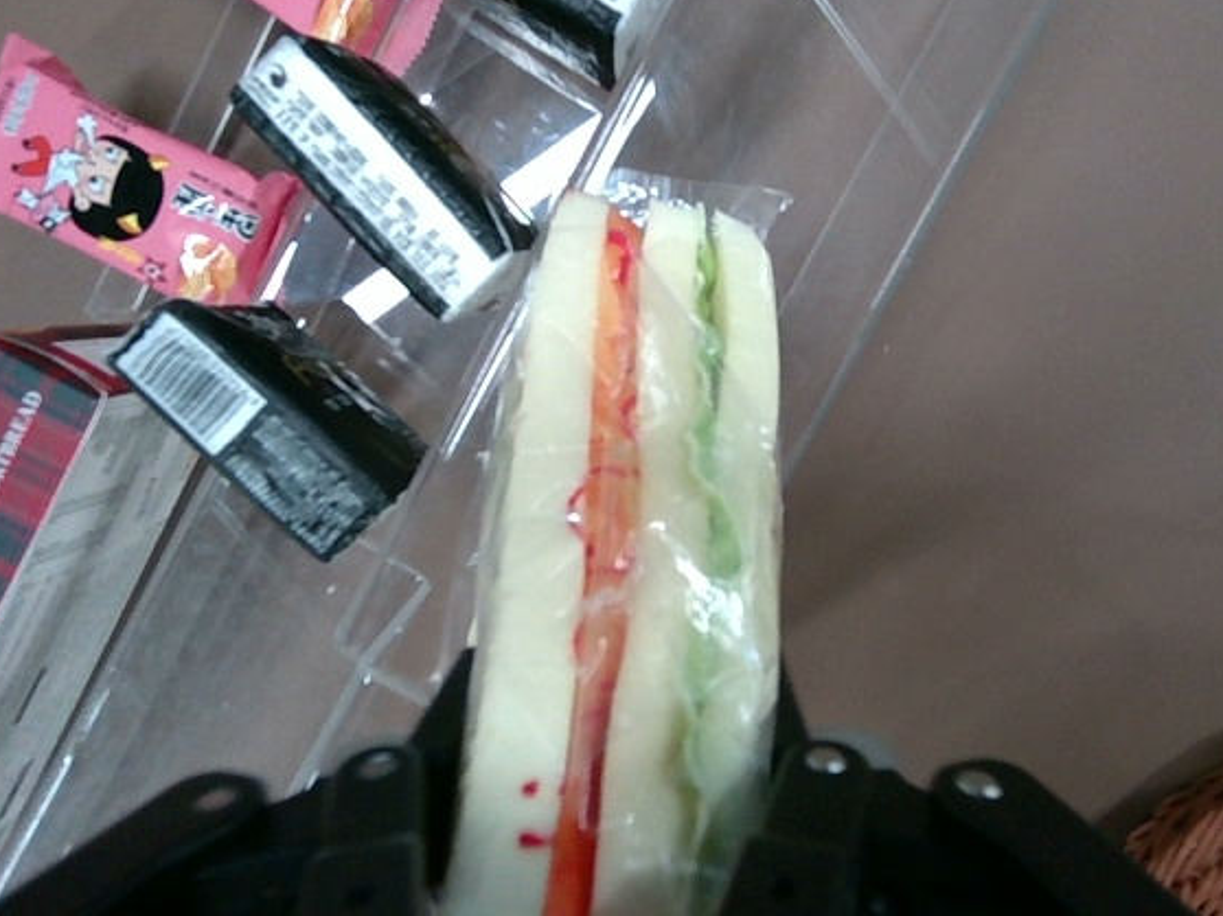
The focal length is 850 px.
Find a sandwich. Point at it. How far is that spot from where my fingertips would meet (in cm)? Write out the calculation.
Where the fingertips would meet: at (627, 681), depth: about 15.5 cm
Sandwich: at (614, 772), depth: about 11.2 cm
Ahead = object depth - fingertip depth = 11.2 - 15.5 = -4.3 cm
Right of the fingertips: about 0.1 cm
Down from the fingertips: about -0.3 cm
Distance = sqrt(ahead^2 + right^2 + down^2) = sqrt((-4.3)^2 + 0.1^2 + (-0.3)^2) = 4.3 cm
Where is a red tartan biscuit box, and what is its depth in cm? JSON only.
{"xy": [79, 472], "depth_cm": 24.5}
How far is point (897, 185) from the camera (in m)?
0.341
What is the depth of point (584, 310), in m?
0.156
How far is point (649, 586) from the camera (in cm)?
12.8
